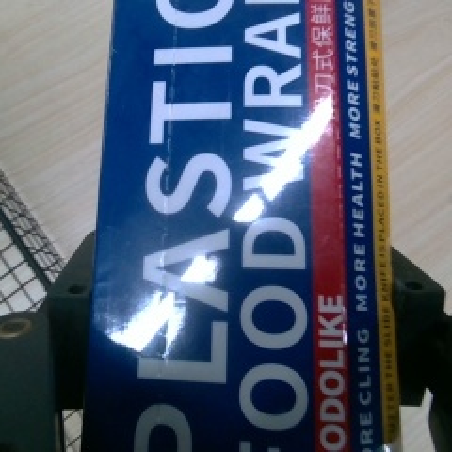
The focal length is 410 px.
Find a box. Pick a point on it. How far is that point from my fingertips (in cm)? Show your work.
Where the fingertips would meet: at (223, 253), depth ≈ 11.4 cm
Box: at (232, 226), depth ≈ 7.3 cm
Forward = object depth − fingertip depth = 7.3 − 11.4 = -4.1 cm
Right of the fingertips ≈ -0.2 cm
Down from the fingertips ≈ -0.7 cm
Straight-line distance = √(forward² + right² + down²) = √((-4.1)² + (-0.2)² + (-0.7)²) = 4.2 cm
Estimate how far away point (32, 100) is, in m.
0.271
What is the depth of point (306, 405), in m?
0.066
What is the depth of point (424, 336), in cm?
7.4
